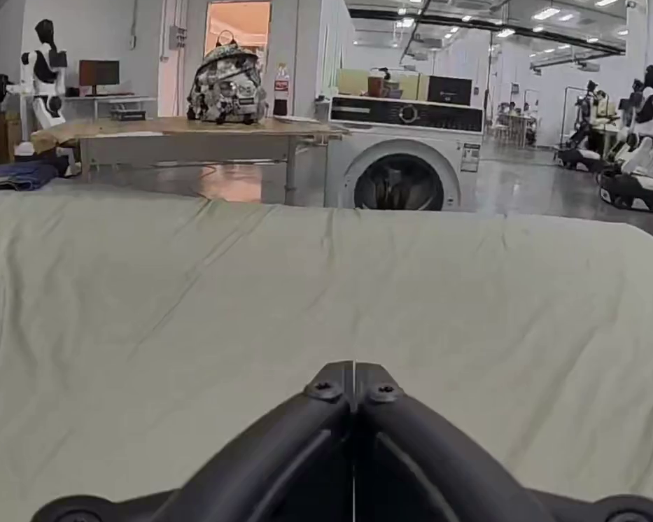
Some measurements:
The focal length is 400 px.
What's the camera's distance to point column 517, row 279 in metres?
0.62 m

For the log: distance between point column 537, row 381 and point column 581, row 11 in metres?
8.86 m

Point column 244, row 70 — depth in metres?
1.25 m

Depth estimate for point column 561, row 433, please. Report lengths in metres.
0.32 m

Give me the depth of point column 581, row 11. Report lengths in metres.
5.79 m

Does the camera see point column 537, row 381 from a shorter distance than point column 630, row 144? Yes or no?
Yes

